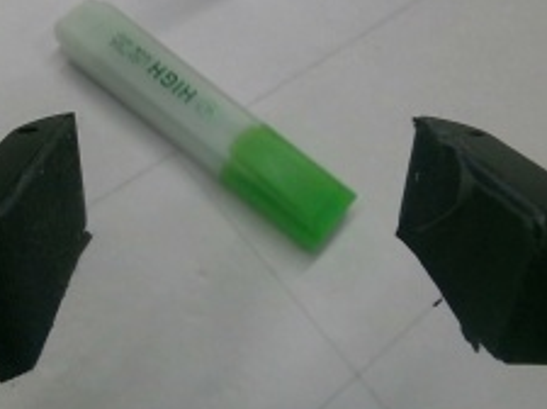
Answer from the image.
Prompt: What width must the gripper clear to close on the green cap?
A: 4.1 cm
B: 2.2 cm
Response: B

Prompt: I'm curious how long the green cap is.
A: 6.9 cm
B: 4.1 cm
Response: B

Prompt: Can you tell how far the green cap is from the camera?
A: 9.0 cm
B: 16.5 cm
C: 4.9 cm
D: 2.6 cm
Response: B

